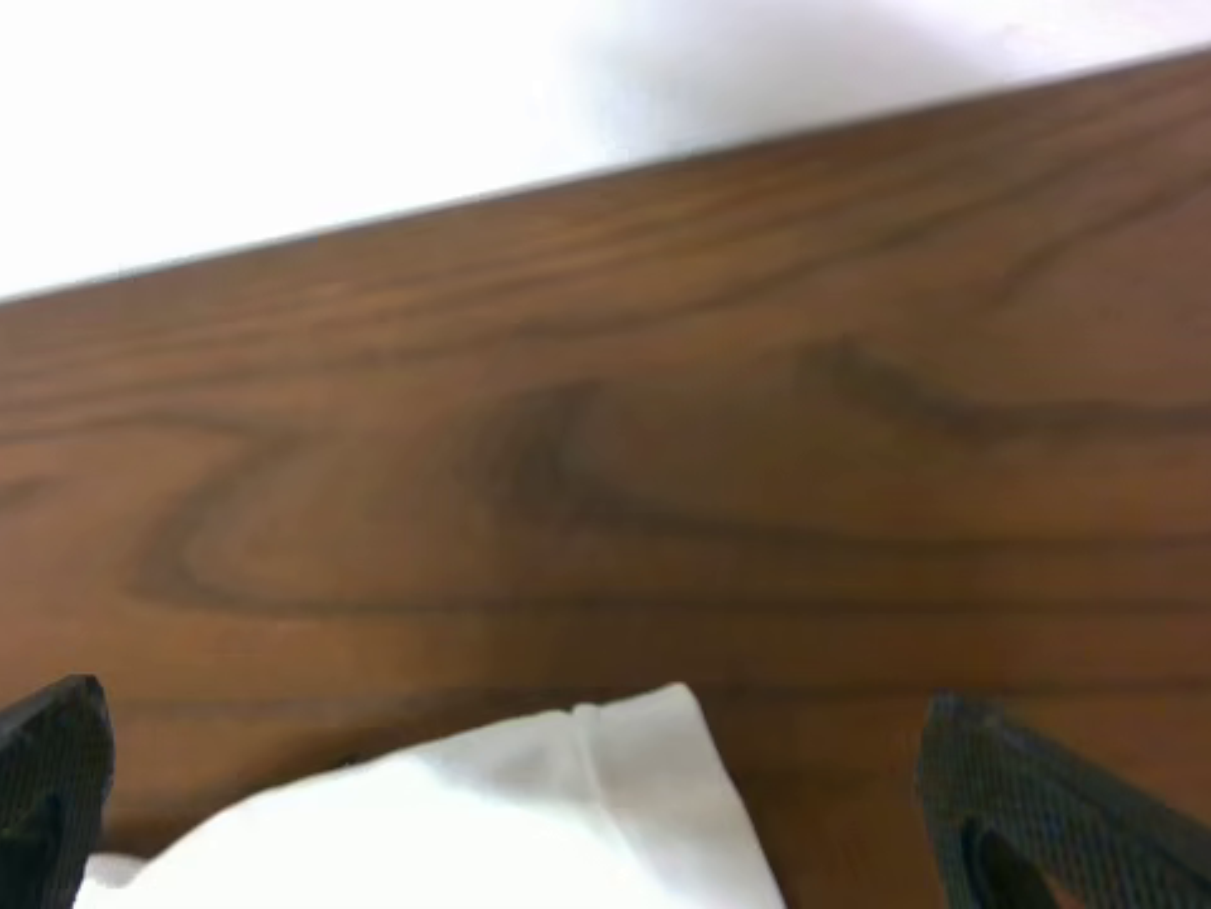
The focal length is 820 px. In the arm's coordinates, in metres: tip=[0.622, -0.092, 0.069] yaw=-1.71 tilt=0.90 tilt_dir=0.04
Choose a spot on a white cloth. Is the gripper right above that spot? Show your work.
White cloth: pixel (556, 809)
Going straight down, the gripper lands at: (587, 789)
Gap right in the picture ~ -0.006 m
Gap up in the picture ~ -0.004 m
Picture right, in the arm's axes = (cos(yaw), sin(yaw)) = (cos(-1.71), sin(-1.71)) = (-0.139, -0.990)
Picture up, in the arm's axes = (-sin(yaw), cos(yaw)) = (0.990, -0.139)
Move = gap right * picture right + gap up * picture up = -0.006 * (-0.139, -0.990) + (-0.004) * (0.990, -0.139) = (-0.003, 0.006) m
Target = tip + move = (0.622, -0.092) + (-0.003, 0.006) = (0.619, -0.086) m
Distance to move = sqrt((-0.003)**2 + 0.006**2) = 0.007 m
Lined up (within 0.02 m)? 0.007 < 0.02, so yes
